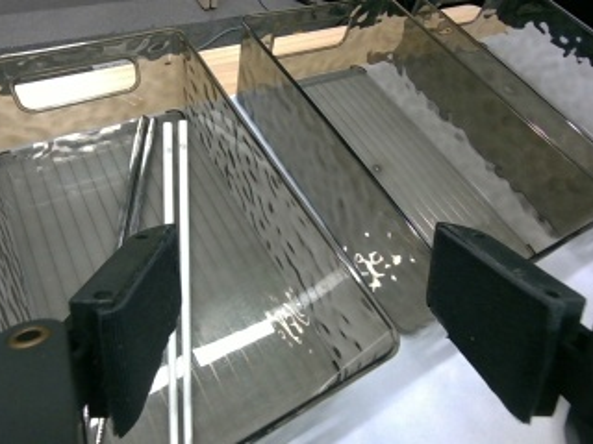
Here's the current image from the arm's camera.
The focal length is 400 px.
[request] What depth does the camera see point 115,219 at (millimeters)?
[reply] 273mm
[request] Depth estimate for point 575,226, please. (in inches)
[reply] 11.6in
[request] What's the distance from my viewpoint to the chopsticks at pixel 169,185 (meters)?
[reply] 0.289m
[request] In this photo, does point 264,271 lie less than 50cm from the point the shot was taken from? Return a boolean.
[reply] true
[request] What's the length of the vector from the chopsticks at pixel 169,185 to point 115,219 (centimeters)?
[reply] 4.4cm
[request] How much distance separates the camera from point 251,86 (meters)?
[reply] 0.334m
